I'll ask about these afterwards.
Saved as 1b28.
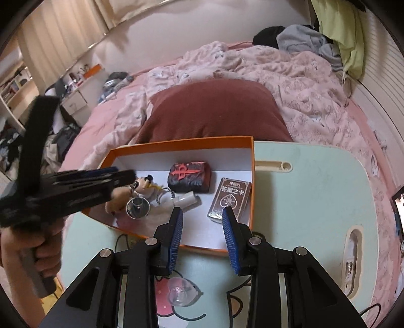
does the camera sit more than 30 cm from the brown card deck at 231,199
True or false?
false

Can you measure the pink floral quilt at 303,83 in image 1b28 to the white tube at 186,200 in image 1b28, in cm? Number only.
52.4

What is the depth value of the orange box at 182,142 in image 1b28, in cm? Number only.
20.6

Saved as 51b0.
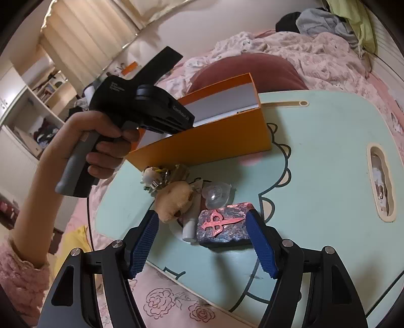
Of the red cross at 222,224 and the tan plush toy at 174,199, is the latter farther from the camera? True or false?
true

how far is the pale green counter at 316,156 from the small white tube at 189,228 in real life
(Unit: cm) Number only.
17.5

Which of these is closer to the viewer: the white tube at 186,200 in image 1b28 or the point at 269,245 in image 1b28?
point at 269,245 in image 1b28

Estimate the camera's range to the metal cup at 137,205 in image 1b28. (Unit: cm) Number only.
21.6

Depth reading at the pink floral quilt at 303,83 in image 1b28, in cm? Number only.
38.2

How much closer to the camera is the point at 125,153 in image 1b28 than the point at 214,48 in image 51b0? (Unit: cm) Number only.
49.0

